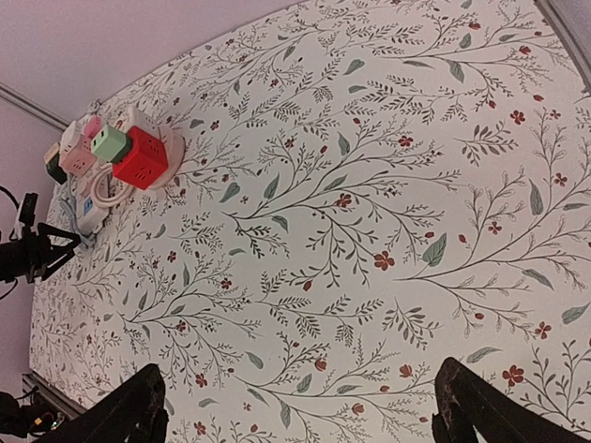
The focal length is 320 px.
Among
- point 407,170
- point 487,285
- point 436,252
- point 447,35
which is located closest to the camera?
point 487,285

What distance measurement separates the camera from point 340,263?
1.009 ft

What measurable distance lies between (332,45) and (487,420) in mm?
452

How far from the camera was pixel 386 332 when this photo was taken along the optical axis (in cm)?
26.9

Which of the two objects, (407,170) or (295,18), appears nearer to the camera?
(407,170)

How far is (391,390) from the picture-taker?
0.819 ft

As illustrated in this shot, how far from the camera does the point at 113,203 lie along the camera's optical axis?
19.21 inches

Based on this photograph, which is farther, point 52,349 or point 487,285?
point 52,349

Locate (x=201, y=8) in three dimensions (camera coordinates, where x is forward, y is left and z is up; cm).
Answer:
(47.9, 17.2, 38.8)

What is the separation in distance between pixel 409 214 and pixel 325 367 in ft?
0.545

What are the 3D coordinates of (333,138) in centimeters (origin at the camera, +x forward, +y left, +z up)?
(35.3, -4.3, 9.4)

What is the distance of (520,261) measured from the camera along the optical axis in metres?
0.232

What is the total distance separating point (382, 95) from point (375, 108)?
0.020m

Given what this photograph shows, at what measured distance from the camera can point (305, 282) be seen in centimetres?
31.8

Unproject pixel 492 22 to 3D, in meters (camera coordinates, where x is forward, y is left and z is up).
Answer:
(0.301, -0.253, 0.256)

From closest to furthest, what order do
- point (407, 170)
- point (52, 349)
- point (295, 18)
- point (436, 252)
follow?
point (436, 252) → point (407, 170) → point (295, 18) → point (52, 349)

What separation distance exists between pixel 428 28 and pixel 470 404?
424 millimetres

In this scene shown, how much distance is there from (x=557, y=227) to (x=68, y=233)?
2.116 ft

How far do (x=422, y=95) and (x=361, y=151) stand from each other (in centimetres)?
9.8

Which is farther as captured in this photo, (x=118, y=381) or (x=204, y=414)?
(x=118, y=381)

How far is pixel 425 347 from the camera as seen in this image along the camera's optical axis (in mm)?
249

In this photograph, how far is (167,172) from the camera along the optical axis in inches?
17.23

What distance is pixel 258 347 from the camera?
319mm
